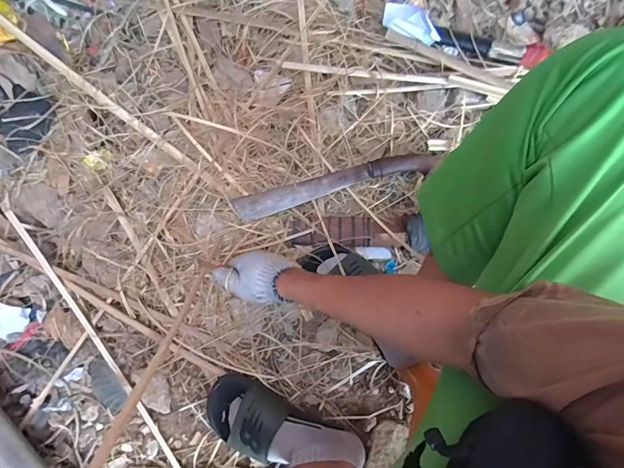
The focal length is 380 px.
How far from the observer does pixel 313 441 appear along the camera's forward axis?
0.623m

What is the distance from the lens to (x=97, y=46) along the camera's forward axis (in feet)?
2.587

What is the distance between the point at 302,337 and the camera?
28.23 inches

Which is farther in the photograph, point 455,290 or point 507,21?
point 507,21

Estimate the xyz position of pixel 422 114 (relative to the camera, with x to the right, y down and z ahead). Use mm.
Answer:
(217, -235, 748)

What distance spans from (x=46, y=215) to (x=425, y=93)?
2.572 feet

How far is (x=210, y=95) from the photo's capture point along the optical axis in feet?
2.527

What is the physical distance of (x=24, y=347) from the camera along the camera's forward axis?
718 mm

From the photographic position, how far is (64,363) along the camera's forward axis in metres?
0.711

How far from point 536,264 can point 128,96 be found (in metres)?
0.756

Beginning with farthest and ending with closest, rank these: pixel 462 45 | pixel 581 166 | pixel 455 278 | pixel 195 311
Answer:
pixel 462 45
pixel 195 311
pixel 455 278
pixel 581 166

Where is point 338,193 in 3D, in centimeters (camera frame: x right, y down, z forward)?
(5.1, -7.9, 75.0)

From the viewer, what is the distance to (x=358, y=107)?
807 mm

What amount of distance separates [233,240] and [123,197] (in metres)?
0.227

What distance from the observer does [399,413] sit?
0.712 metres

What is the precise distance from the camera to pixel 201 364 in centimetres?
71.0

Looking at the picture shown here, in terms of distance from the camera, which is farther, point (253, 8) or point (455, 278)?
point (253, 8)

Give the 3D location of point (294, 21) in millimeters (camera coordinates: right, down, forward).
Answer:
(-36, -439, 785)

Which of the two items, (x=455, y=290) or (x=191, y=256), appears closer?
(x=455, y=290)

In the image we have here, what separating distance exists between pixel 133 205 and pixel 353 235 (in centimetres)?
42.5

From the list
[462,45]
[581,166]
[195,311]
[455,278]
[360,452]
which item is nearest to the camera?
[581,166]

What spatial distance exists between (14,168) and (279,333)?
1.990ft

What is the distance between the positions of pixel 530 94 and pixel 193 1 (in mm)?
721
